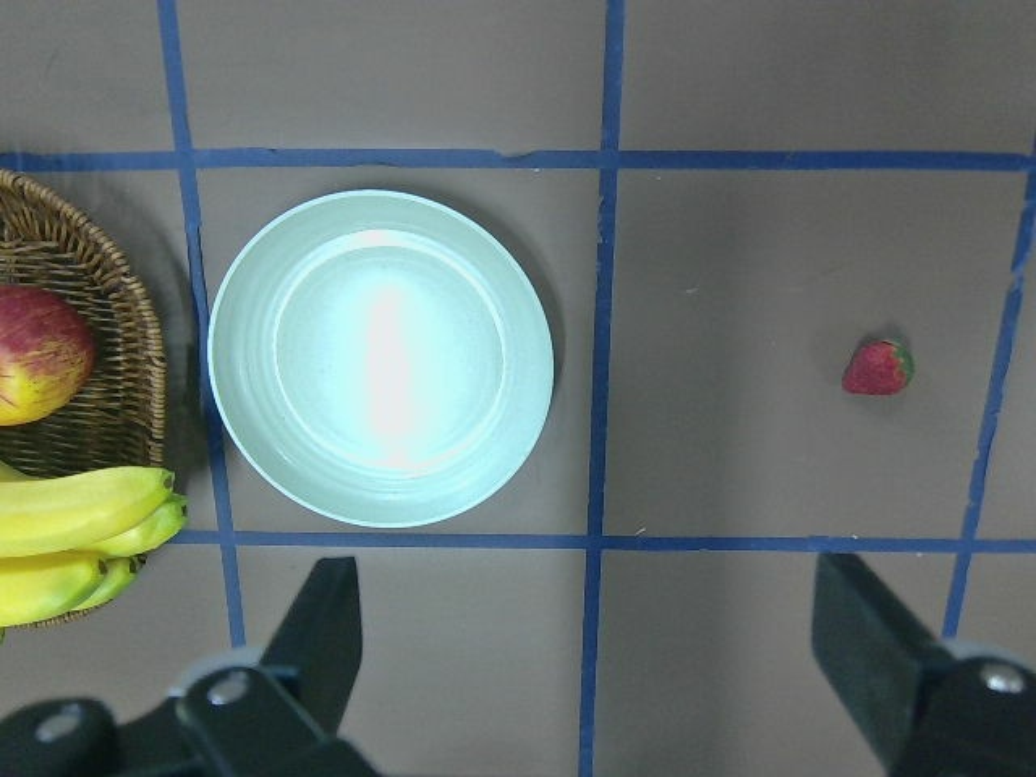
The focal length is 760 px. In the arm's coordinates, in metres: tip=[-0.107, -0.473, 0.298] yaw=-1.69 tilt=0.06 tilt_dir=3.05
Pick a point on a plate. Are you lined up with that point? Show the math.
Plate: at (382, 355)
Spot straight below the gripper: (560, 320)
Offset right in the image ≈ -0.107 m
Offset up in the image ≈ -0.019 m
Image right, in the arm's axes = (cos(yaw), sin(yaw)) = (cos(-1.69), sin(-1.69)) = (-0.119, -0.993)
Image up, in the arm's axes = (-sin(yaw), cos(yaw)) = (0.993, -0.119)
Move = offset right × image right + offset up × image up = -0.107 × (-0.119, -0.993) + (-0.019) × (0.993, -0.119) = (-0.006, 0.109) m
Goal = tip + move = (-0.107, -0.473) + (-0.006, 0.109) = (-0.113, -0.364) m
Length of the move = √((-0.006)² + 0.109²) = 0.109 m
Lined up (within 0.02 m)? 0.109 ≥ 0.02, so no
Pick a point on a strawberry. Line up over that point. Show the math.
Strawberry: at (879, 368)
Spot straight below the gripper: (560, 320)
Offset right in the image ≈ 0.180 m
Offset up in the image ≈ -0.025 m
Image right, in the arm's axes = (cos(yaw), sin(yaw)) = (cos(-1.69), sin(-1.69)) = (-0.119, -0.993)
Image up, in the arm's axes = (-sin(yaw), cos(yaw)) = (0.993, -0.119)
Move = offset right × image right + offset up × image up = 0.180 × (-0.119, -0.993) + (-0.025) × (0.993, -0.119) = (-0.046, -0.176) m
Goal = tip + move = (-0.107, -0.473) + (-0.046, -0.176) = (-0.153, -0.649) m
Length of the move = √((-0.046)² + (-0.176)²) = 0.182 m
Already lined up (within 0.02 m)? 0.182 ≥ 0.02, so no
